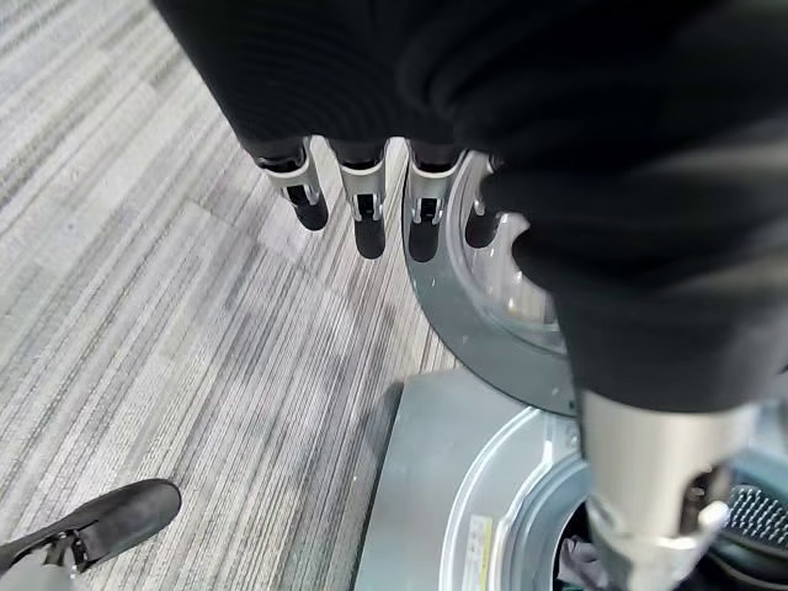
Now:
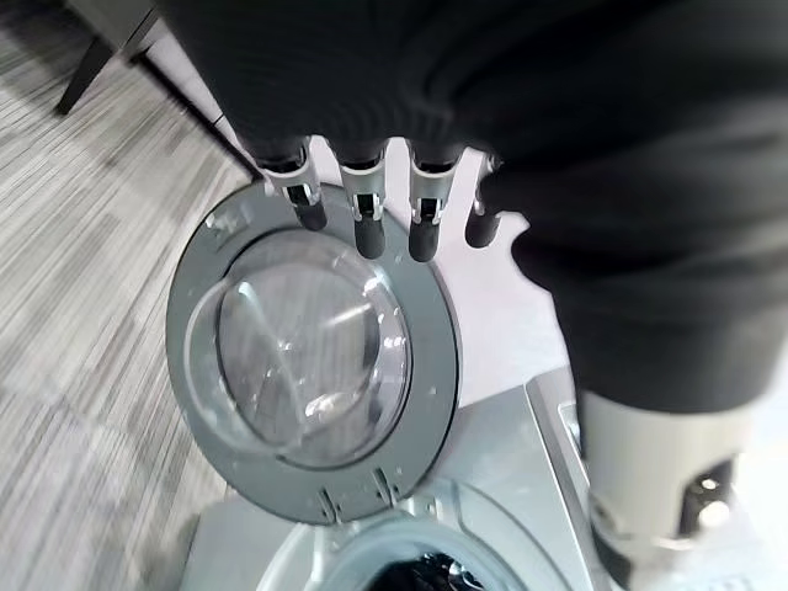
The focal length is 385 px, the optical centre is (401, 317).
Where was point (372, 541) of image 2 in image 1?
hidden
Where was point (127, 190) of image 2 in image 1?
hidden
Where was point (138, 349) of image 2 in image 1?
hidden
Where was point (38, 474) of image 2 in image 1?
[288, 322]
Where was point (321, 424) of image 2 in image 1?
hidden
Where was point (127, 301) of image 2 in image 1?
hidden
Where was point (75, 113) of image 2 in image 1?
out of view
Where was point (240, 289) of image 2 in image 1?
hidden
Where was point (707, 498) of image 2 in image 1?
on the gripper
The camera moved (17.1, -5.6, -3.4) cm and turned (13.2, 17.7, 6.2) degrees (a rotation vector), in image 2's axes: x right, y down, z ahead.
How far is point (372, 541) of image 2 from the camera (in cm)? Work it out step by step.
Same point in image 1: hidden, so can't triangulate
Estimated depth ≈ 44.7 cm
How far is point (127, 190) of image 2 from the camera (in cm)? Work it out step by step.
Same point in image 1: hidden, so can't triangulate
Estimated depth ≈ 88.1 cm
